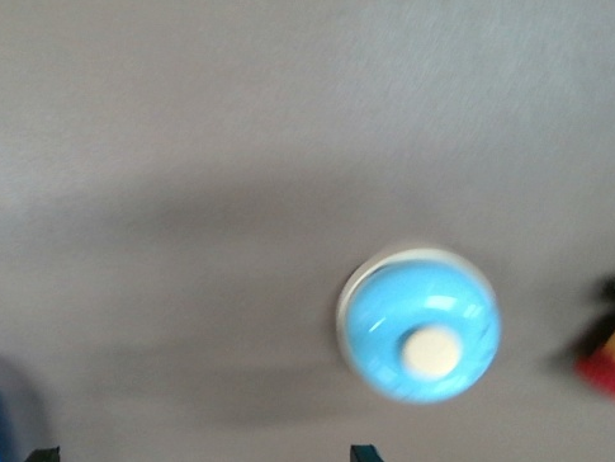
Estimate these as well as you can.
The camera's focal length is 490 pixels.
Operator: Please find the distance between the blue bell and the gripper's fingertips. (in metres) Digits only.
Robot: 0.090
